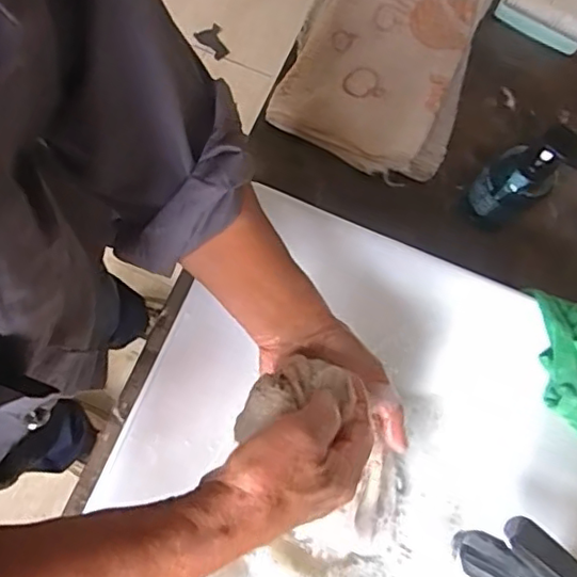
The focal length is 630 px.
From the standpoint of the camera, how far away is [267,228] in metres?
0.475

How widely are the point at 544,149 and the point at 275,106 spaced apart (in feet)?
1.021

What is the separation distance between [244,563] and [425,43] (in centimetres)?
66.7

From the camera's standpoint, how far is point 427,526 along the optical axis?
614 mm

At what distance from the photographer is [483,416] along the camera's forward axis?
633 mm

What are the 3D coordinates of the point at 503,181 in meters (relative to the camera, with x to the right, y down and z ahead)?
(0.239, -0.121, 0.719)

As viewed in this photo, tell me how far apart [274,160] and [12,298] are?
603 millimetres

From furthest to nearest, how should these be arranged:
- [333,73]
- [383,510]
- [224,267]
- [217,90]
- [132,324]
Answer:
[132,324], [333,73], [383,510], [224,267], [217,90]

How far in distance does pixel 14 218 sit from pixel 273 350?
0.316 m

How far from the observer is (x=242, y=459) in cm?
39.9

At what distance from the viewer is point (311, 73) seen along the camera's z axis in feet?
2.577

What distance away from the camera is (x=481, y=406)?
2.079 feet

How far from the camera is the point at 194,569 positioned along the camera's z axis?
376mm

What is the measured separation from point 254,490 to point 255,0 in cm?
185.6

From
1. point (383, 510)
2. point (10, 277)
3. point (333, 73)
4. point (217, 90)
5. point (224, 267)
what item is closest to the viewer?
point (10, 277)

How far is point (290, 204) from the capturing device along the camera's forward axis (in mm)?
620

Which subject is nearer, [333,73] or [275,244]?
[275,244]

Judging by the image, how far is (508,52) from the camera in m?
0.916

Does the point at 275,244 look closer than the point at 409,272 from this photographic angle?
Yes

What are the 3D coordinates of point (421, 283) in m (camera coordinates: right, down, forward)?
(0.129, -0.007, 0.631)

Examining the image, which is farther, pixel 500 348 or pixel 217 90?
pixel 500 348

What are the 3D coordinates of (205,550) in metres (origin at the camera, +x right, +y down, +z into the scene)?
(-0.049, 0.151, 0.376)

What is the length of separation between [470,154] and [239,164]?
526 mm
